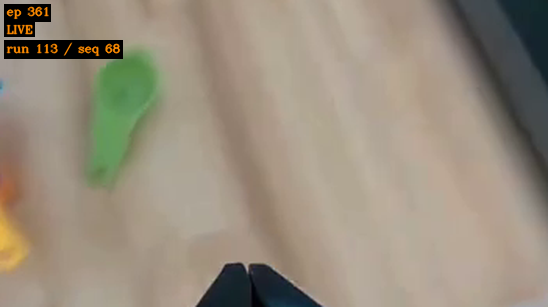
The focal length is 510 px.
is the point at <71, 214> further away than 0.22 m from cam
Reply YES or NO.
YES
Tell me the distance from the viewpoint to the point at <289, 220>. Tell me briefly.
The point at <289, 220> sits about 0.484 m away.
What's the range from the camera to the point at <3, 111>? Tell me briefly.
Close to 0.490 m.
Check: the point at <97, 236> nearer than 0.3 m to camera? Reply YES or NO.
NO
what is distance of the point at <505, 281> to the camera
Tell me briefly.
0.487 m, roughly.
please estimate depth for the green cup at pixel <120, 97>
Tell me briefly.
Depth: 0.490 m.
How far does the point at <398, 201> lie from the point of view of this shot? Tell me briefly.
It's roughly 0.505 m from the lens.
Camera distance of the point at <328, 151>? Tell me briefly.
It's roughly 0.516 m from the lens.
